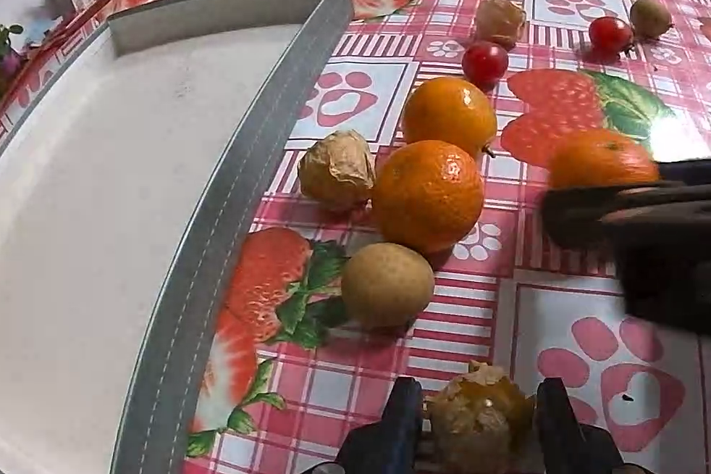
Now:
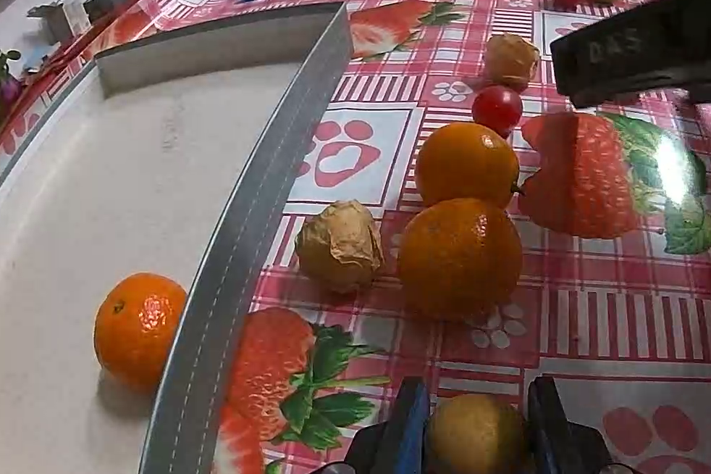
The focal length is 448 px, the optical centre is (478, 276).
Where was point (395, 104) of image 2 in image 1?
[393, 58]
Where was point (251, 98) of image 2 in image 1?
[256, 53]
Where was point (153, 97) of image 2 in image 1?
[165, 55]
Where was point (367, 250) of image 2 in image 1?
[362, 171]
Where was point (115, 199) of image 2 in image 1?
[128, 142]
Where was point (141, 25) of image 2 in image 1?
out of view
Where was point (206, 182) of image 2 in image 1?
[216, 124]
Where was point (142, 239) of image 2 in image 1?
[154, 174]
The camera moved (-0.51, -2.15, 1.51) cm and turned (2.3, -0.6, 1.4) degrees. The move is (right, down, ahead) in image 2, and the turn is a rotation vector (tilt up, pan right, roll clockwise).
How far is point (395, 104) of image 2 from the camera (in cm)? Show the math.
Same point in image 1: (393, 58)
Lens distortion: too large to triangulate
Estimated depth: about 20.3 cm
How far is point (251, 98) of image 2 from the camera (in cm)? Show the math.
Same point in image 1: (256, 53)
Lens distortion: too large to triangulate
Estimated depth: about 20.5 cm
